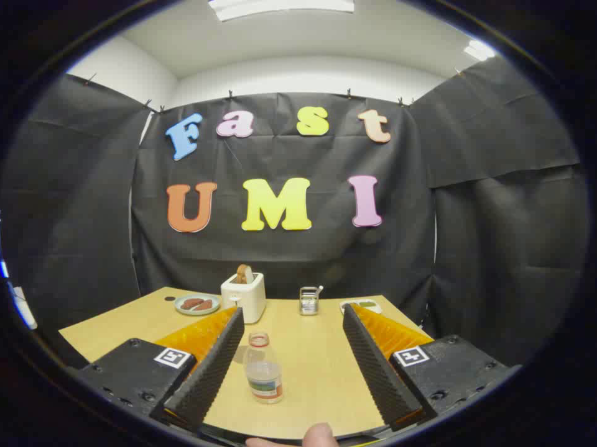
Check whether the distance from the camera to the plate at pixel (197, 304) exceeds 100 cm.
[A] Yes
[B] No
[B]
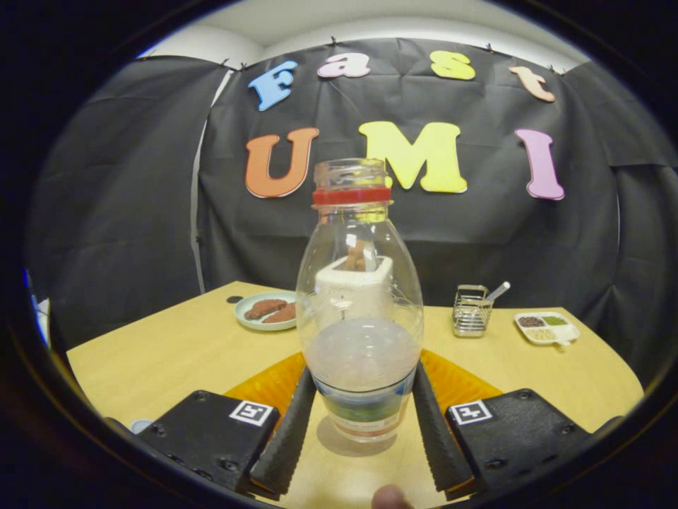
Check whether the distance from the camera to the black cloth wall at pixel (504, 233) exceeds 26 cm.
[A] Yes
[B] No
[A]
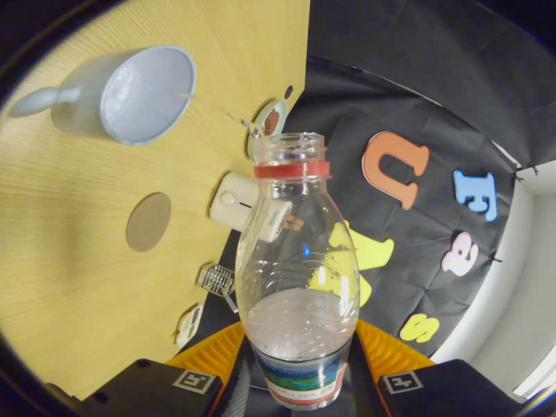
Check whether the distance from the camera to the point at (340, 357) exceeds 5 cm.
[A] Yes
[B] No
[A]
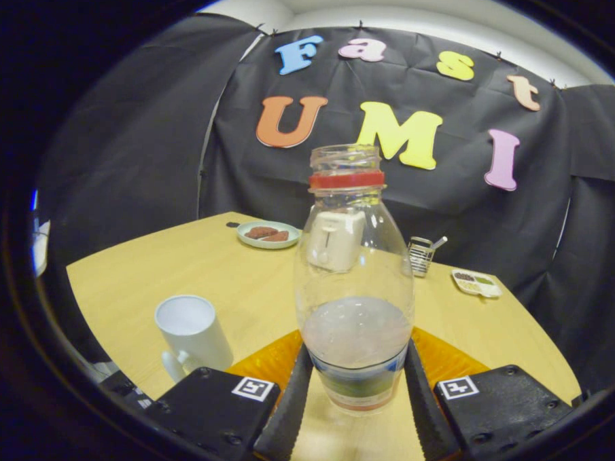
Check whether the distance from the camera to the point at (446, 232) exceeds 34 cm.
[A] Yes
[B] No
[A]
